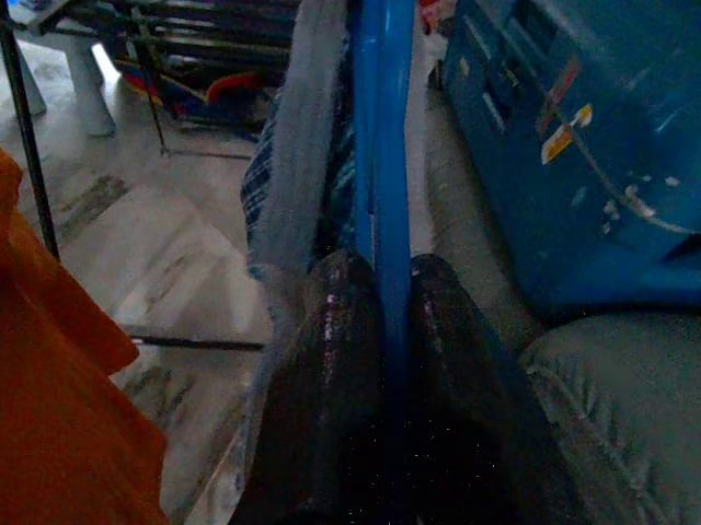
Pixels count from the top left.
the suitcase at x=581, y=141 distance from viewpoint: 37.3 centimeters.
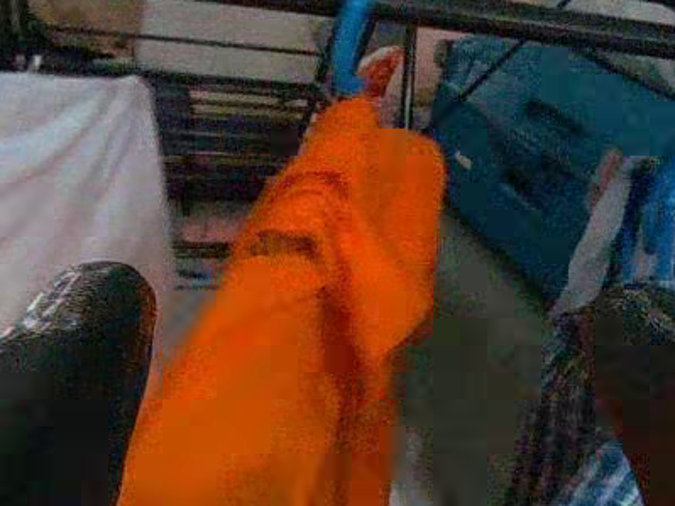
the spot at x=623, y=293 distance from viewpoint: 9.6 centimeters.
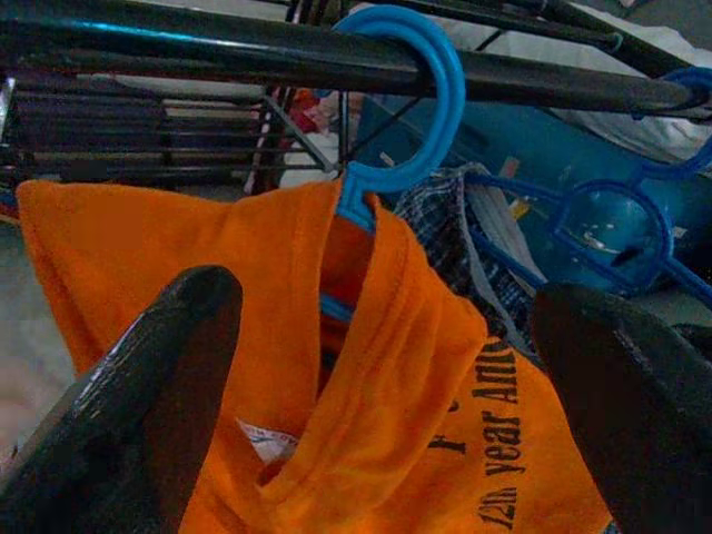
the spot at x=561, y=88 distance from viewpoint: 19.4 centimeters.
